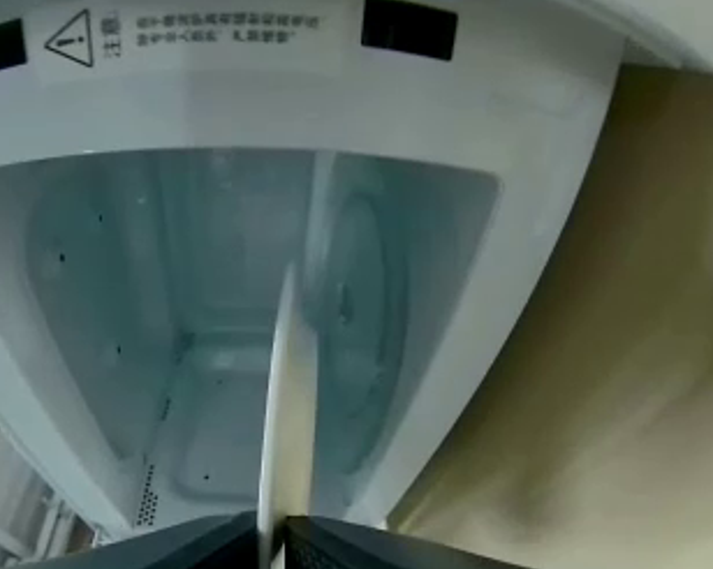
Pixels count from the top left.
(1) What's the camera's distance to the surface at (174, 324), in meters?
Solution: 0.388 m
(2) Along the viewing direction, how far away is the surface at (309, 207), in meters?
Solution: 0.377 m
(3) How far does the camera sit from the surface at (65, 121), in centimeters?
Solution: 6.6 cm
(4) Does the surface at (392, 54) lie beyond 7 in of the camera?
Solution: nope
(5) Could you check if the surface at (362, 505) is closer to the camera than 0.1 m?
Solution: nope
